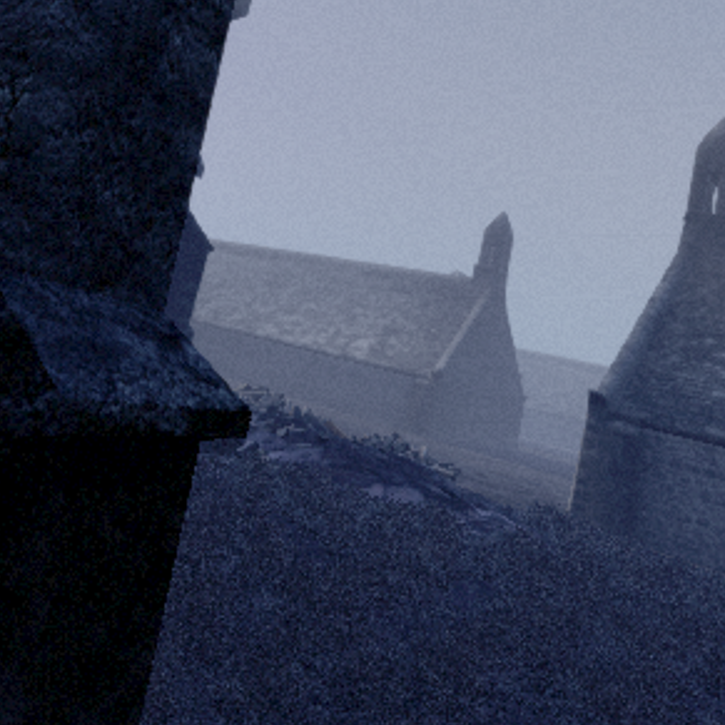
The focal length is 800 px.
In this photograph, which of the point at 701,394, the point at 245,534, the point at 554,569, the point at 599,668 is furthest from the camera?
the point at 701,394

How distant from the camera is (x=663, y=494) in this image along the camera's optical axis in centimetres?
2163

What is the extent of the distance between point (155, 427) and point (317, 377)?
43.8 m

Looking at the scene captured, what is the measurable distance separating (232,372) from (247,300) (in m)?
5.17

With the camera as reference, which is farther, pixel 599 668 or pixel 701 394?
pixel 701 394

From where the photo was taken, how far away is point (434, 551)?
10950mm

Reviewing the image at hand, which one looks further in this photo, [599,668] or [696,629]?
[696,629]

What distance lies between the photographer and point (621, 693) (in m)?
7.21

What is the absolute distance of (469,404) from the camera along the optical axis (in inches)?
1829

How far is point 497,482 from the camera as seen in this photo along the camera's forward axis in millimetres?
27800

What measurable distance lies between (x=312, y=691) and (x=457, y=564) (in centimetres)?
618

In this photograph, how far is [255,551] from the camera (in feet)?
26.4

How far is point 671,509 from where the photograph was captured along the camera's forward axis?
848 inches

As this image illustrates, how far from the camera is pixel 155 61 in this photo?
142 centimetres

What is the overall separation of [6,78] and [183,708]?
420 cm

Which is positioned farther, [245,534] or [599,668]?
[245,534]

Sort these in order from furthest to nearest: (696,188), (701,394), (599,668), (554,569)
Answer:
(696,188), (701,394), (554,569), (599,668)

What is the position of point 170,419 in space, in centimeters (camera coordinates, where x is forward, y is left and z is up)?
(132, 32, -9)

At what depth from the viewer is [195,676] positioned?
5.09 metres

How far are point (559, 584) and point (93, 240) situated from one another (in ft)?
36.0

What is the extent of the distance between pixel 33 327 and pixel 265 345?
46077 mm

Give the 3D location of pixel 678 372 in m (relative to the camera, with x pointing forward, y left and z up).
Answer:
(23.00, -7.99, 0.05)

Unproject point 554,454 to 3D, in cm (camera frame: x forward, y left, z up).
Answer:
(6190, -1285, -573)
